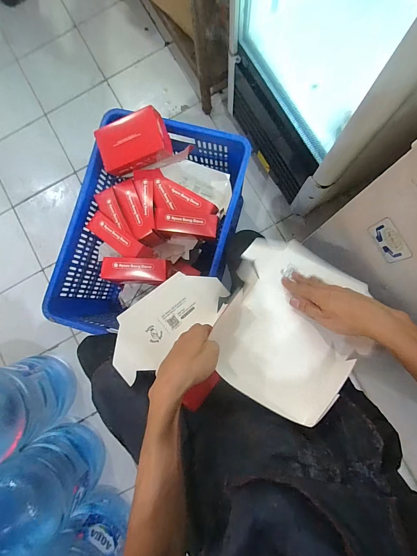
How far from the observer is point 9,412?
81.4 cm

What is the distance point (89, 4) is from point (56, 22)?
0.551 ft

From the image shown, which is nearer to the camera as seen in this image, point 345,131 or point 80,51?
point 345,131

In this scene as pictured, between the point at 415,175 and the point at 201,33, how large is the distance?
30.39 inches

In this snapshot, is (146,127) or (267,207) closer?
(146,127)

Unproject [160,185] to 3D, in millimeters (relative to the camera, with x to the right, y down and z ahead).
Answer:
(-131, -251, 769)

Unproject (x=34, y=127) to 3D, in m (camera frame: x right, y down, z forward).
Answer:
(-0.753, -0.647, 1.219)

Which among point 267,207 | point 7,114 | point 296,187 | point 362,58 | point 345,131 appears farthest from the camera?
point 7,114

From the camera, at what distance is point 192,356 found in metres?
0.368

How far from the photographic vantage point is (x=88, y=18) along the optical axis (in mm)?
1245

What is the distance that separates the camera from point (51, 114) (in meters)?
1.227

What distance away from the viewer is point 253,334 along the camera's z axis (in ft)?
1.551

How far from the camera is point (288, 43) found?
79.3 centimetres

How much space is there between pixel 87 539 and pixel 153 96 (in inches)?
63.71

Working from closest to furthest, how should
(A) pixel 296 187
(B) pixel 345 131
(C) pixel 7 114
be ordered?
(B) pixel 345 131, (A) pixel 296 187, (C) pixel 7 114

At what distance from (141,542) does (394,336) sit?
0.368 m

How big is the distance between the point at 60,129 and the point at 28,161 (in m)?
0.197

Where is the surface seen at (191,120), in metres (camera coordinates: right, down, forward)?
(-0.070, -0.651, 1.167)

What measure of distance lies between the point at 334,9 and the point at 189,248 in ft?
2.285

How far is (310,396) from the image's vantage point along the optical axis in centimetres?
40.8

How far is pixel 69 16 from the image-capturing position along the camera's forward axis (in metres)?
1.269

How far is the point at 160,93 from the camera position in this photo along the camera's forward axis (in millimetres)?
1191
